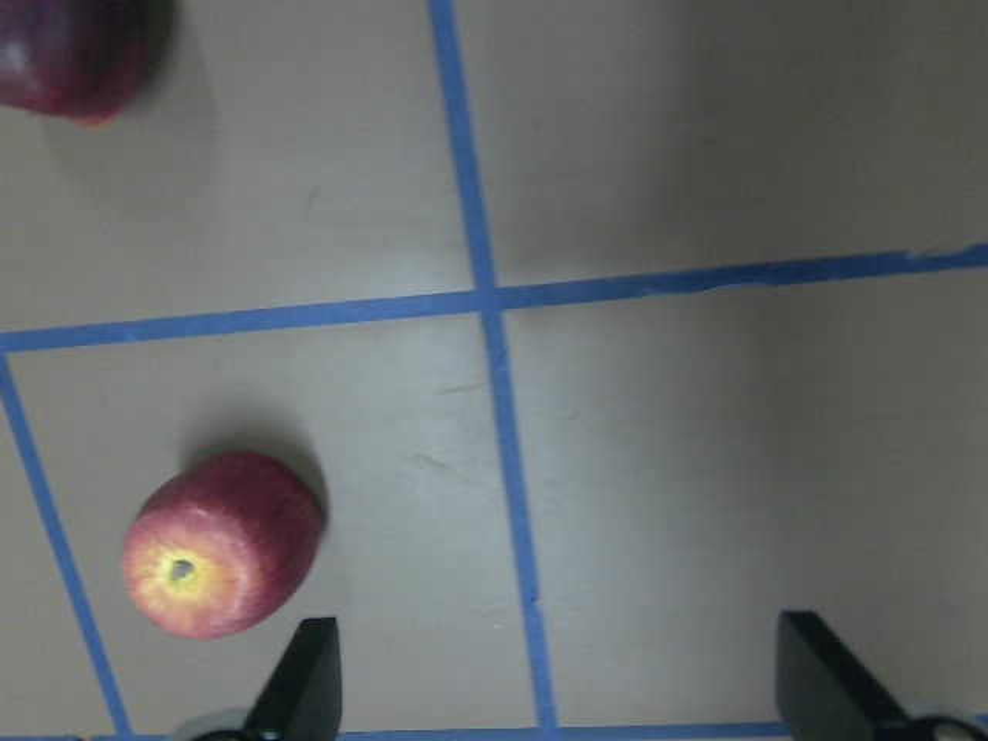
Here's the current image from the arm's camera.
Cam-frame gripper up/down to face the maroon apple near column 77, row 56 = up
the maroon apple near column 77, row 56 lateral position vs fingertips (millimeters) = 158 to the left
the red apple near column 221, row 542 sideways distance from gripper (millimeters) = 127 to the left
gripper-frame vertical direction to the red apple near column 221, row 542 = down
